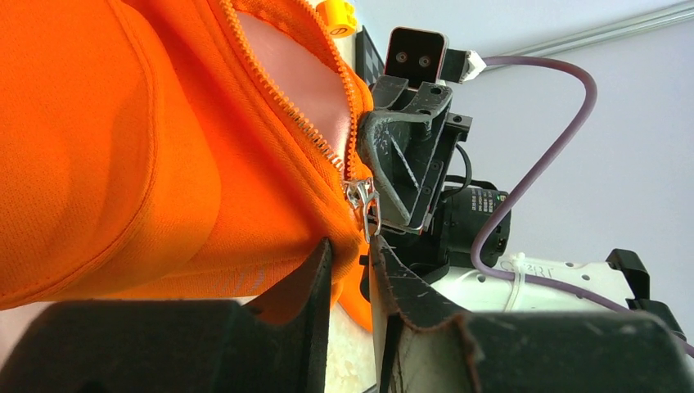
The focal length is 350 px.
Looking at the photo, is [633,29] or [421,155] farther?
[633,29]

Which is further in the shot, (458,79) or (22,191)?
(458,79)

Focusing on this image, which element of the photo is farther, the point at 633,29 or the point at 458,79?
the point at 633,29

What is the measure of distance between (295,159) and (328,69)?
1.96 inches

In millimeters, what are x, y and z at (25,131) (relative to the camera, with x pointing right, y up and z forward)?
(-89, 18, 95)

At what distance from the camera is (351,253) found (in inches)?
5.76

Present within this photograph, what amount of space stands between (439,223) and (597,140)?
0.746m

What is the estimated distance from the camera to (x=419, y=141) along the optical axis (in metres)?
0.225

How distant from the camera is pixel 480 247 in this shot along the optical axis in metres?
0.290

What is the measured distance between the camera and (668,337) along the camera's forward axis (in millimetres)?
32

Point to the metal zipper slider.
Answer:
[360,201]

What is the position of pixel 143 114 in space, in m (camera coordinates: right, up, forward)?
(-0.067, 0.026, 0.113)

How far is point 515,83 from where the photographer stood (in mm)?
928

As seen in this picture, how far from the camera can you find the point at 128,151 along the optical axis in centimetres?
10.8

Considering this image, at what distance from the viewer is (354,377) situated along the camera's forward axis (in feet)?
1.632

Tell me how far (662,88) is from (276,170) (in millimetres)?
1018

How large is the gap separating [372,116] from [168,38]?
0.082 m

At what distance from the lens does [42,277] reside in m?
0.096
